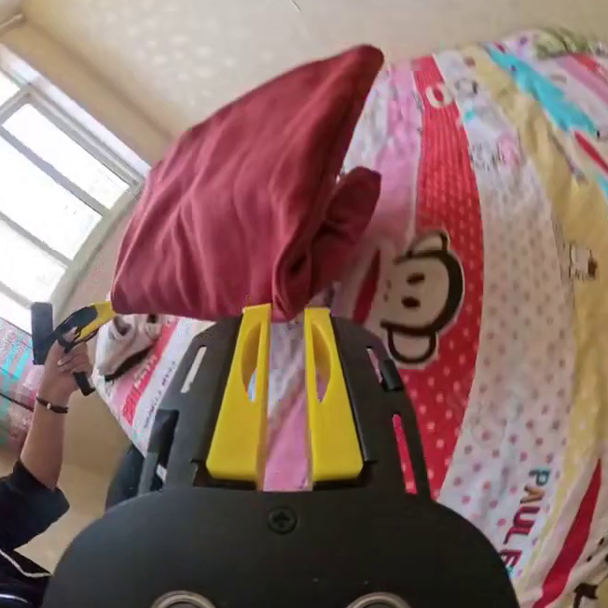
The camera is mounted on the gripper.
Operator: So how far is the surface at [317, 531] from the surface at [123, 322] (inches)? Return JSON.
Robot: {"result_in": 30.5}
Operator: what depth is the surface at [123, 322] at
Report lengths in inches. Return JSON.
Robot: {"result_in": 24.5}
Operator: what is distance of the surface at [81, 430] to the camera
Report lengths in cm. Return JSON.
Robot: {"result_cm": 114.4}
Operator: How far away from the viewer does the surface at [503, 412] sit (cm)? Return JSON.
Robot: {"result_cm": 19.6}
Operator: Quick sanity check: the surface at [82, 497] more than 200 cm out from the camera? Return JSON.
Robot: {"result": false}
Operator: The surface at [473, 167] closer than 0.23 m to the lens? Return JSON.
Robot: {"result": false}
